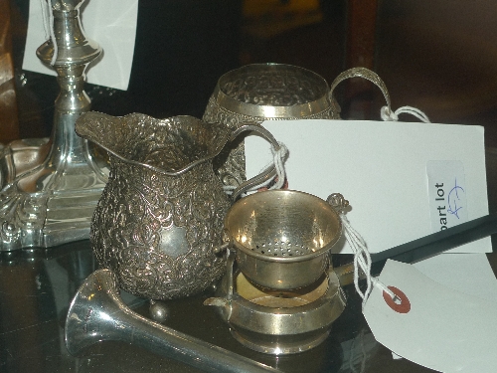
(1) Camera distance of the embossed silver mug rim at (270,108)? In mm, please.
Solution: Looks like 586mm.
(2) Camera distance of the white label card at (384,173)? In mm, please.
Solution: Somewhere near 602mm.
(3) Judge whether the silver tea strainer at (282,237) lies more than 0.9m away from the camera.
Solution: No.
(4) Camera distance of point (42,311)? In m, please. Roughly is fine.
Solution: Roughly 0.56m from the viewpoint.
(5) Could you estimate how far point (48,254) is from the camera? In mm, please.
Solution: 597mm from the camera.
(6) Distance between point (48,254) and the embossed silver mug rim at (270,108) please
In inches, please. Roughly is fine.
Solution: approx 5in
